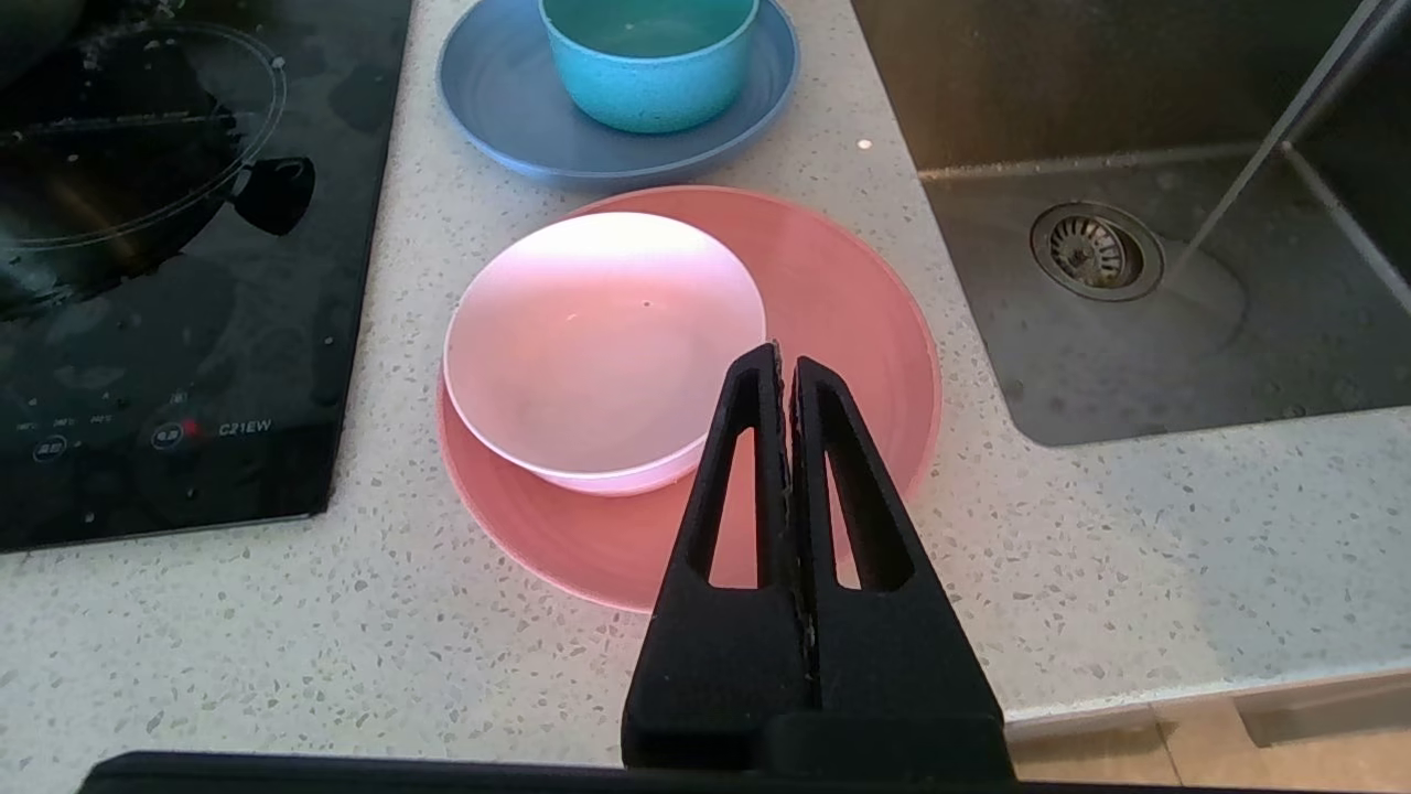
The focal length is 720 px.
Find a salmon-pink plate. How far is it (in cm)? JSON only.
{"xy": [590, 542], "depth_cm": 28.3}
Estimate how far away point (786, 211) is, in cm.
34.4
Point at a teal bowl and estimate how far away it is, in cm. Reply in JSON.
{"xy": [644, 73], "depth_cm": 36.0}
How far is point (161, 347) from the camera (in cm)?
34.1
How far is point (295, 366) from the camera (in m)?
0.337
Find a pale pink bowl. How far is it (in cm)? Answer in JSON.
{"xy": [610, 315], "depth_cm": 32.8}
